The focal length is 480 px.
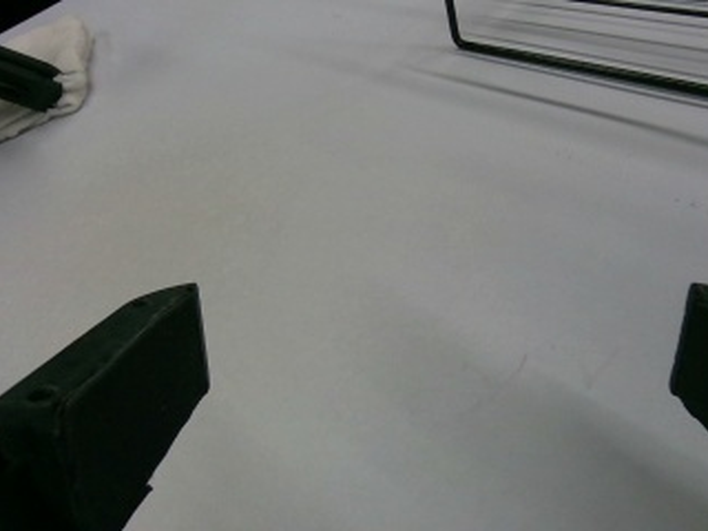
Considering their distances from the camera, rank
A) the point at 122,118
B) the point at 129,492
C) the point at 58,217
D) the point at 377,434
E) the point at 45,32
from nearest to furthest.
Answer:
the point at 129,492 → the point at 377,434 → the point at 58,217 → the point at 122,118 → the point at 45,32

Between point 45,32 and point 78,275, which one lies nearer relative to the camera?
point 78,275

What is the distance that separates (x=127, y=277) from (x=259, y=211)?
0.211 ft

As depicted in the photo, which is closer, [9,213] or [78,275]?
[78,275]

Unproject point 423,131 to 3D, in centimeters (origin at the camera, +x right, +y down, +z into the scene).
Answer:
(3.2, -6.2, 21.9)

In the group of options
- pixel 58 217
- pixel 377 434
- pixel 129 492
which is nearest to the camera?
pixel 129 492

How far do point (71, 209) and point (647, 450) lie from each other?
281 millimetres

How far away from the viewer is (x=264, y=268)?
196mm

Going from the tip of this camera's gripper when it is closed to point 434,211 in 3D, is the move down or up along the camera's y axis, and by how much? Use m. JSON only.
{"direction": "up", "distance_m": 0.028}

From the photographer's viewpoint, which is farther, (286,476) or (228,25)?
(228,25)

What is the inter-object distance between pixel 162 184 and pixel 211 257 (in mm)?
70

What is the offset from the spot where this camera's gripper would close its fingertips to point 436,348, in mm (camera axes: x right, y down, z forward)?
(8, 20, 39)

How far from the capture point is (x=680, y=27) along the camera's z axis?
8.30 inches

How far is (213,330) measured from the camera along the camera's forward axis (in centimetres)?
18.4

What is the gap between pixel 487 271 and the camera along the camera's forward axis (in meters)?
0.16

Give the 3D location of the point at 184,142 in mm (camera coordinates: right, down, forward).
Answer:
(-93, -68, 275)

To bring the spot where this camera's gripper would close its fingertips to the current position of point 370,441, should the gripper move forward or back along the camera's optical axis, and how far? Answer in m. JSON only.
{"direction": "forward", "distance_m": 0.028}

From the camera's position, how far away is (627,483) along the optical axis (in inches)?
4.40

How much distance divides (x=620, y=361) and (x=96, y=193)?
26.3cm

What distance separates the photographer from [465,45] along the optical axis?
250 mm

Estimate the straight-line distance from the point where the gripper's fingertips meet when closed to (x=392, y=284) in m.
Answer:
0.06

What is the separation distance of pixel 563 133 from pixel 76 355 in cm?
18.7

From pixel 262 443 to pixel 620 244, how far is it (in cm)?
13.2

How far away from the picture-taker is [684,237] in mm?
147

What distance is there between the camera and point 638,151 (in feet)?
0.57

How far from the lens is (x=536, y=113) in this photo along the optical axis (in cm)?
20.4

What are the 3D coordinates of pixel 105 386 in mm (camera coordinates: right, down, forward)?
(-32, 16, 65)
